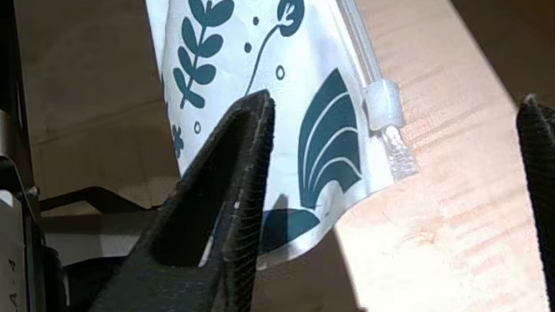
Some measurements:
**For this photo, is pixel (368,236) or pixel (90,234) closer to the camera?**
pixel (368,236)

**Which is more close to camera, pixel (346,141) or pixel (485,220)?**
pixel (346,141)

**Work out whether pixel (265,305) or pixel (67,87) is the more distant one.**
pixel (67,87)

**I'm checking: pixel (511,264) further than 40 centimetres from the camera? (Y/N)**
N

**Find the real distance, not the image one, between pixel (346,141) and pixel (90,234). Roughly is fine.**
88 centimetres

